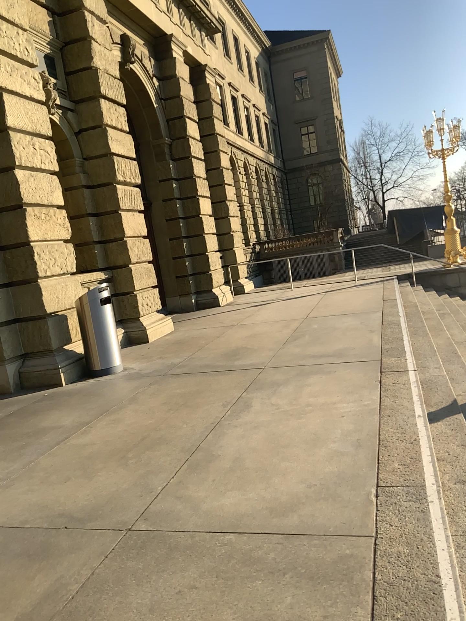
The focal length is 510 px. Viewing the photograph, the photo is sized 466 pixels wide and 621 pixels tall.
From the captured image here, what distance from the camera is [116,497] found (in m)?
3.35

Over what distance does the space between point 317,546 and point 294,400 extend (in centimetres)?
224

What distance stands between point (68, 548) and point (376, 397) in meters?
2.79

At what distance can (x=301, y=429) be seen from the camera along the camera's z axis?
4.06 metres

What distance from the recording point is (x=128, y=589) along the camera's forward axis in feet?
7.92

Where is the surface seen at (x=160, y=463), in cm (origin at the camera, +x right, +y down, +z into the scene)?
(-53, 118, 380)

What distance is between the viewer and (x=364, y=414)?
418 cm

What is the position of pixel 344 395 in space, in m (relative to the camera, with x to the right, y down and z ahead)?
(1.03, 0.84, 4.70)

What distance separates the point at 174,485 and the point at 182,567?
89 cm

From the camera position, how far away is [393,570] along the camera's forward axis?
2.29 m

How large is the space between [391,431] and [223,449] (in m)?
1.24

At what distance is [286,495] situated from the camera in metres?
3.07

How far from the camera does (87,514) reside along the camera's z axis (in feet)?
10.4

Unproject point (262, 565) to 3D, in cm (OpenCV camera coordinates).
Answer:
(14, 125, 245)

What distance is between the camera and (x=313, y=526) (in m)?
2.71

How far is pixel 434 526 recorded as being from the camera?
256cm
